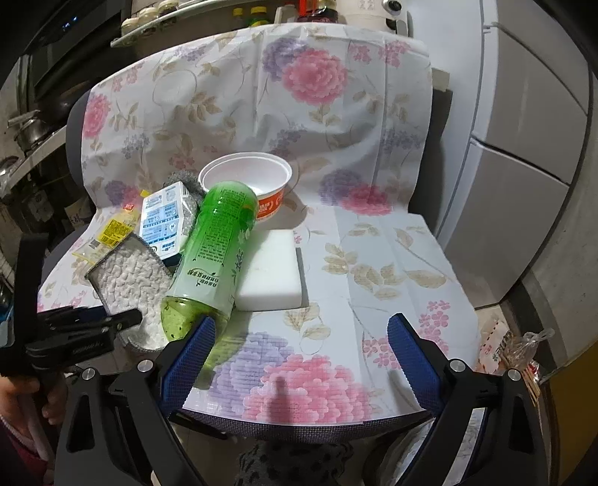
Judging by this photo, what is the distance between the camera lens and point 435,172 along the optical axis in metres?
0.487

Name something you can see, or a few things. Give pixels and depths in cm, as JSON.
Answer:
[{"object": "white sponge block", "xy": [273, 273], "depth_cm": 23.5}, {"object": "bottle", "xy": [213, 254], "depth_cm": 19.6}, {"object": "white cup", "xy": [246, 175], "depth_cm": 38.2}, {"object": "rag", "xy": [130, 284], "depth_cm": 20.2}]

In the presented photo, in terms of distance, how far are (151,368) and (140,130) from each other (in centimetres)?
45.0

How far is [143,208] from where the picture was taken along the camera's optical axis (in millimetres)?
244

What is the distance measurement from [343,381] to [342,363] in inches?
0.69

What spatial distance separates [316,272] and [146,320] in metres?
0.208

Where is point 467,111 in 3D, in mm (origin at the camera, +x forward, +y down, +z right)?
(311, -294, 342)

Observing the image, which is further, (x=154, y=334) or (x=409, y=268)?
(x=409, y=268)

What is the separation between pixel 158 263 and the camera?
8.13 inches

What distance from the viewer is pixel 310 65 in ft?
0.940

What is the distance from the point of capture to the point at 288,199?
417 millimetres

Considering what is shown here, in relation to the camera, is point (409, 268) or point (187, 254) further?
point (409, 268)

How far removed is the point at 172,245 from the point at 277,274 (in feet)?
0.387

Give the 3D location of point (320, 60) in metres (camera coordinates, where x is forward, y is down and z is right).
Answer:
(0.280, -0.322, 0.032)

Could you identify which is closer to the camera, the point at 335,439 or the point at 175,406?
the point at 175,406

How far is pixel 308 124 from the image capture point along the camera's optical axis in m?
0.339

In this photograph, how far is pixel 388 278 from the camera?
0.264 meters

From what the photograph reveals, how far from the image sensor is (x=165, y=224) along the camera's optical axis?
23.7 cm
